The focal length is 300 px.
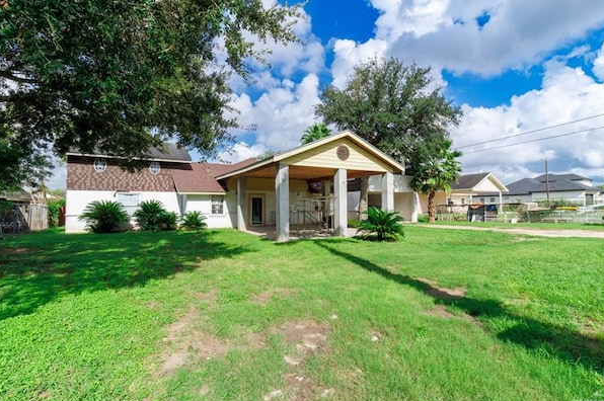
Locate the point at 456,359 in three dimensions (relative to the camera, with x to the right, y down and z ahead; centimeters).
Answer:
(148, 153, 284)

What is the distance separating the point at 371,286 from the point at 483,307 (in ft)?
5.83

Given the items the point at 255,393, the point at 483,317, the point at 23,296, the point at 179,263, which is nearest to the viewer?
the point at 255,393

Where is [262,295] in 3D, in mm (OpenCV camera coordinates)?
(-658, 1609, 5067)

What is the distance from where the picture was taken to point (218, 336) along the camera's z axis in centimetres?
353

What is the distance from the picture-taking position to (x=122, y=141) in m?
7.19

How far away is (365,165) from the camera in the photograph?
537 inches

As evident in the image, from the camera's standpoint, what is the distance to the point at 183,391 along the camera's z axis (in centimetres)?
253

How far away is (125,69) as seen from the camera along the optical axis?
4.28m

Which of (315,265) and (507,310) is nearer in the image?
(507,310)

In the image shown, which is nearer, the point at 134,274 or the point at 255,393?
the point at 255,393

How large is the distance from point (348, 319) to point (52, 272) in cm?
664

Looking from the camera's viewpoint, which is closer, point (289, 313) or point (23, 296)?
point (289, 313)

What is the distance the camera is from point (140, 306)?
4.54 metres

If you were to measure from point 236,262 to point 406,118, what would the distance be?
1704cm

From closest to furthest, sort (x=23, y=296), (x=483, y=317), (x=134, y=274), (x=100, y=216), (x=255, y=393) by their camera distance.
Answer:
(x=255, y=393)
(x=483, y=317)
(x=23, y=296)
(x=134, y=274)
(x=100, y=216)

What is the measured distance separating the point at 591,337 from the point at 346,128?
19.4 m

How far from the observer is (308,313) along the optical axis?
13.7ft

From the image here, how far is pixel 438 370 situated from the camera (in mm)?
2683

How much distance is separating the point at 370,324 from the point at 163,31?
201 inches

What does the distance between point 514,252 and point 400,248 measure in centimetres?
296

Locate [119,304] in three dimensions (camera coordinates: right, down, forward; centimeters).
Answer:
(-279, 159, 459)

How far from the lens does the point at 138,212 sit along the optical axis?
1744cm
